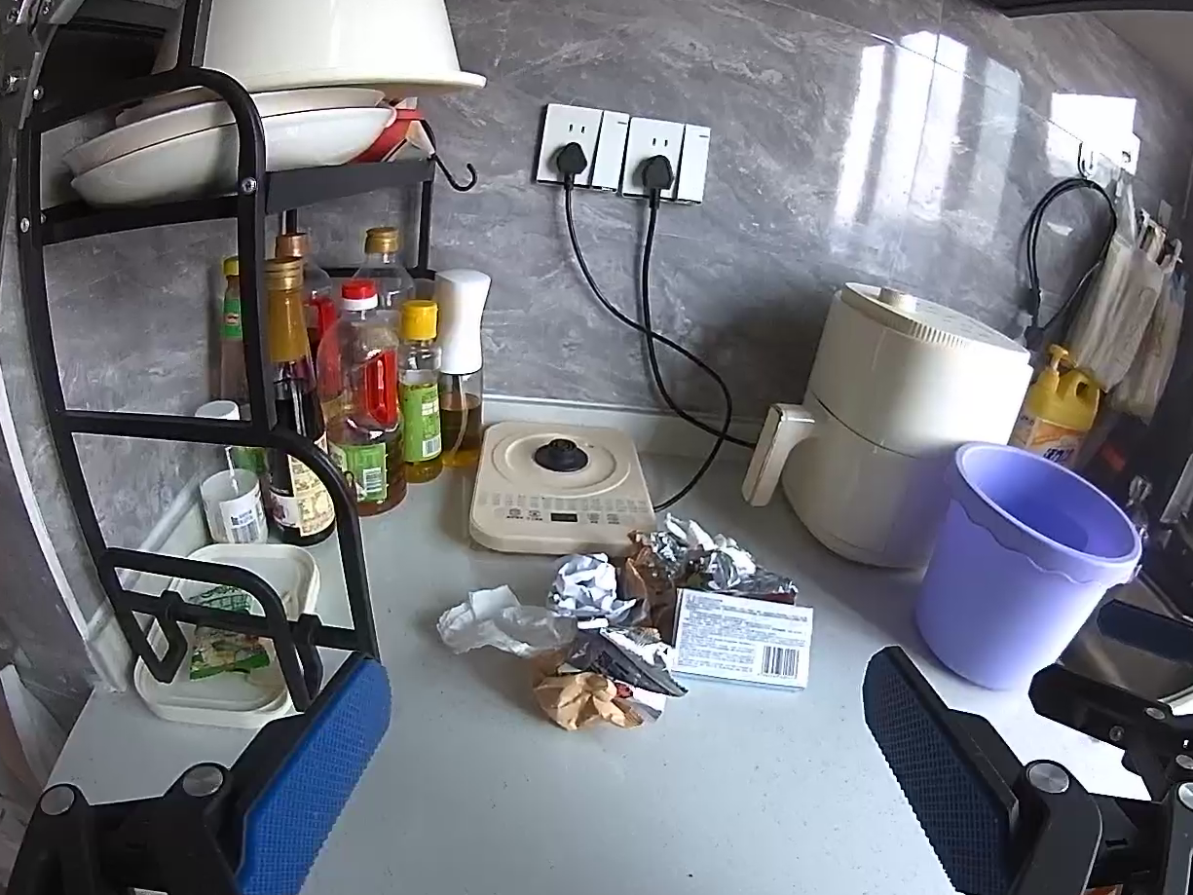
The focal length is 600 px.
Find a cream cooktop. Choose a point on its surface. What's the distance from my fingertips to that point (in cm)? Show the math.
Where the fingertips would meet: at (622, 645), depth: about 13.1 cm
Cream cooktop: at (562, 499), depth: about 57.2 cm
Ahead = object depth - fingertip depth = 57.2 - 13.1 = 44.1 cm
Right of the fingertips: about -5.8 cm
Down from the fingertips: about -2.5 cm
Distance = sqrt(ahead^2 + right^2 + down^2) = sqrt(44.1^2 + (-5.8)^2 + (-2.5)^2) = 44.5 cm
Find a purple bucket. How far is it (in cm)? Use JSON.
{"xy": [1025, 562], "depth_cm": 37.2}
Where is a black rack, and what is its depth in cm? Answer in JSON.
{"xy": [258, 336], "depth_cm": 22.7}
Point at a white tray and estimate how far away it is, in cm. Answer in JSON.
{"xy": [231, 645], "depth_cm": 34.2}
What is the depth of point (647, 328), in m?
0.67
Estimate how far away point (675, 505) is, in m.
0.64
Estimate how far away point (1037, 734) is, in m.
0.40
